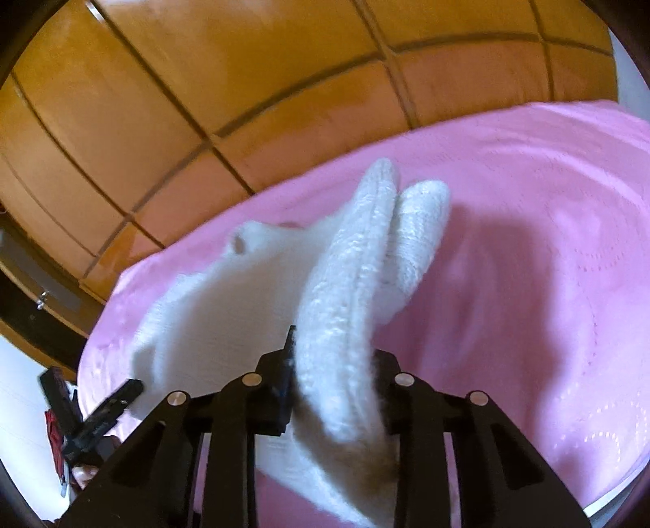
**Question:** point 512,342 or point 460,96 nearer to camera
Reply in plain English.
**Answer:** It looks like point 512,342 is nearer.

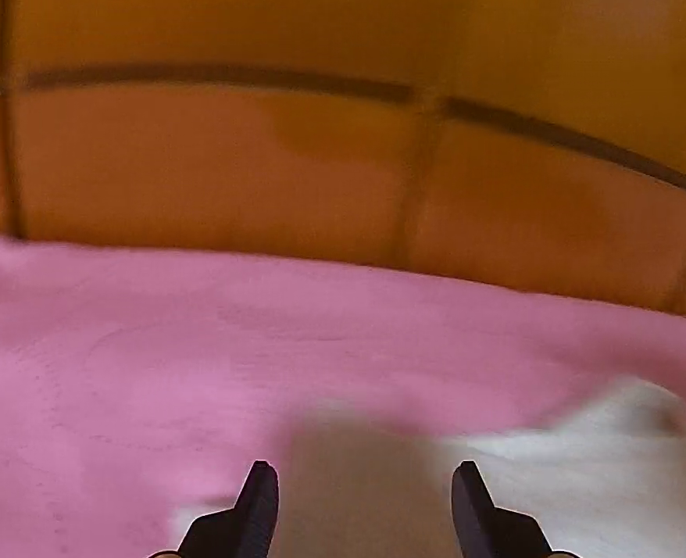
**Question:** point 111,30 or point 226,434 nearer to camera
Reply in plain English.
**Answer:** It looks like point 226,434 is nearer.

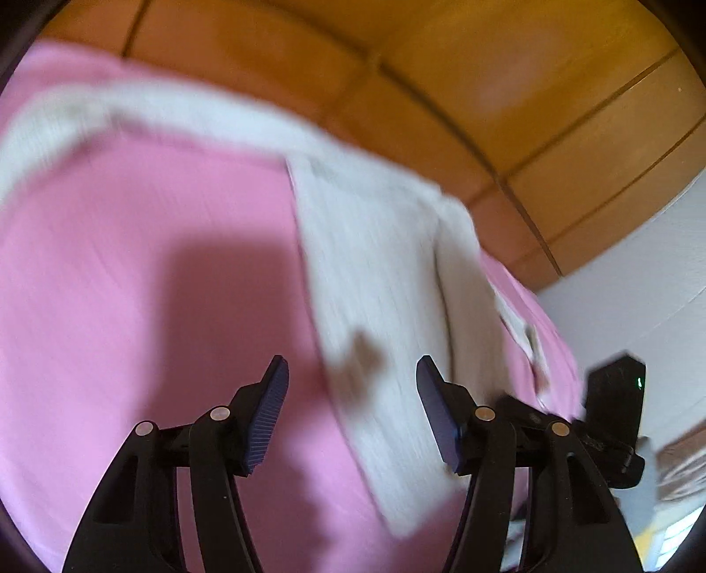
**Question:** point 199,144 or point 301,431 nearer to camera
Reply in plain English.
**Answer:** It looks like point 301,431 is nearer.

